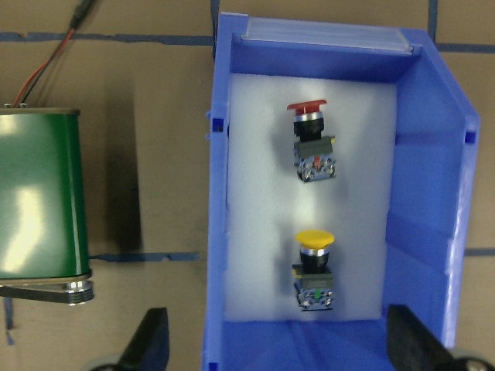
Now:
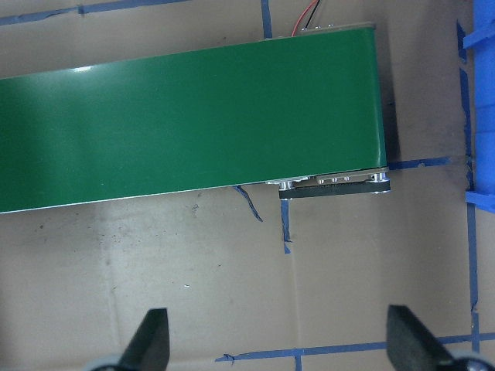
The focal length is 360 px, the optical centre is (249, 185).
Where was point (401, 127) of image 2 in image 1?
[144, 216]
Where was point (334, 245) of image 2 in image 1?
[65, 339]
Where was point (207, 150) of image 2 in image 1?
out of view
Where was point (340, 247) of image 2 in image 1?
[72, 342]
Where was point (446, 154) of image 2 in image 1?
[194, 250]
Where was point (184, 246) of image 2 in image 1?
out of view
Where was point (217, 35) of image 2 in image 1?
out of view
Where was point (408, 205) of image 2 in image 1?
[150, 302]
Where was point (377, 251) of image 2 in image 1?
[115, 349]
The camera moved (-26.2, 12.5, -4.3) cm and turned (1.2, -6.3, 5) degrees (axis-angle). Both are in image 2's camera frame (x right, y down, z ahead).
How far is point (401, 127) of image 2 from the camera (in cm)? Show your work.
In image 1: (144, 216)
Lens distortion: small
Corrected for the turn = (144, 216) rotated by (-1.2, 6.3, -5) degrees = (189, 230)
Parallax in x = 189 − 401 = -212 px
Pixels from centre = 189 − 249 = -60 px
Depth = (focal length × move right − pixels from centre × move ahead) ÷ parallax = (360 × (-26.2) − (-60) × (-4.3)) ÷ (-212) = (-9432 − 258) ÷ (-212) = -9690 ÷ (-212) = 45.7 cm
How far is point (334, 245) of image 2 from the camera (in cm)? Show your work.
In image 1: (65, 339)
Lens distortion: small
Corrected for the turn = (65, 339) rotated by (-1.2, 6.3, -5) degrees = (125, 354)
Parallax in x = 125 − 334 = -209 px
Pixels from centre = 125 − 249 = -124 px
Depth = (focal length × move right − pixels from centre × move ahead) ÷ parallax = (360 × (-26.2) − (-124) × (-4.3)) ÷ (-209) = (-9432 − 533.2) ÷ (-209) = -9965.2 ÷ (-209) = 47.7 cm
